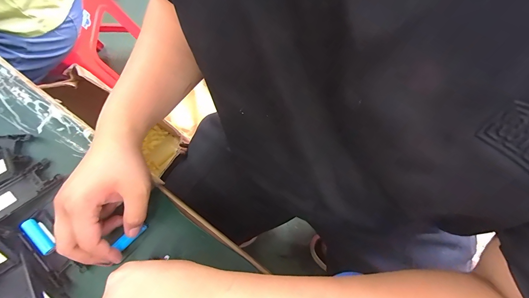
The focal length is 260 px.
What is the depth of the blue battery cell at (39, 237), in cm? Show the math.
Edge pixels: (26, 220), (52, 252)
Real size ≈ 5.1 cm
Size in pixels = √((52 - 26)² + (252 - 220)²) = 41 px
Distance from the camera = focal length · real size / size in pixels = 260 · 5.1 / 41 = 32.3 cm
